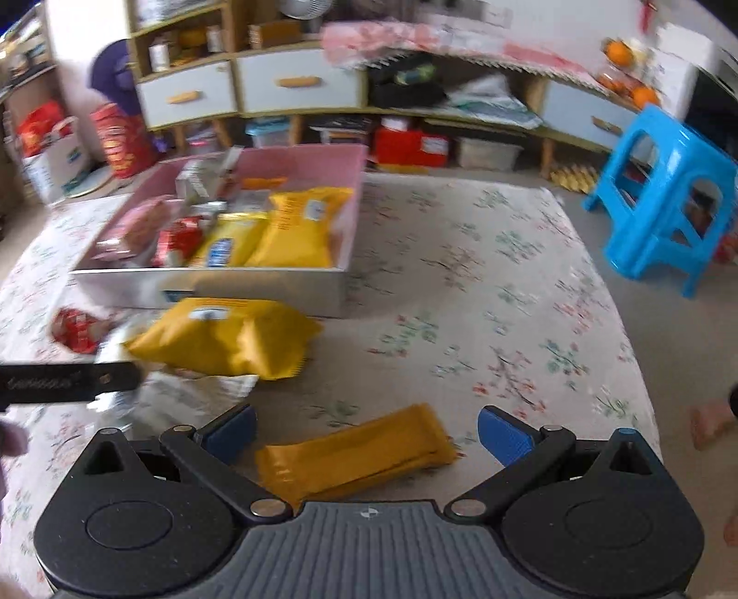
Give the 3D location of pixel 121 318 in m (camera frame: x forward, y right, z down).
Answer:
(0.240, -0.216, -0.006)

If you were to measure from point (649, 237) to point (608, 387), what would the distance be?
2.488 feet

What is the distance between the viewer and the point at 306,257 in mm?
226

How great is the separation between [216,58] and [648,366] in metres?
1.425

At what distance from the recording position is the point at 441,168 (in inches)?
39.65

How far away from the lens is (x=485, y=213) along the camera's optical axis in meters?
0.329

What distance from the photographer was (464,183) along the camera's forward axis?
36.2 cm

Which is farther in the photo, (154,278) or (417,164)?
(417,164)

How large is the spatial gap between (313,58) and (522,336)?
0.951 metres

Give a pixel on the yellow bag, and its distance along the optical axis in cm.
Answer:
[226,336], 18.0 cm

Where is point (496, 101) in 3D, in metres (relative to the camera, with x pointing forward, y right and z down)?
(0.805, 0.369, -0.661)

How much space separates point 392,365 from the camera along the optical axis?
8.65 inches

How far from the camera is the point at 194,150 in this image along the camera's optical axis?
1026 mm

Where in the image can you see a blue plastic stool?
(664, 197)

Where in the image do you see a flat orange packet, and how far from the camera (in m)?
(355, 455), 0.164 m

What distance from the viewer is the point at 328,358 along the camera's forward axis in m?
0.222

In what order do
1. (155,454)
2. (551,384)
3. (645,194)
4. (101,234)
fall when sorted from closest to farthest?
(155,454), (551,384), (101,234), (645,194)

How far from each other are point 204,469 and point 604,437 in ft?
0.757

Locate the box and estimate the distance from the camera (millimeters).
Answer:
(307, 290), 216 millimeters

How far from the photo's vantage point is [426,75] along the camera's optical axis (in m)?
0.748
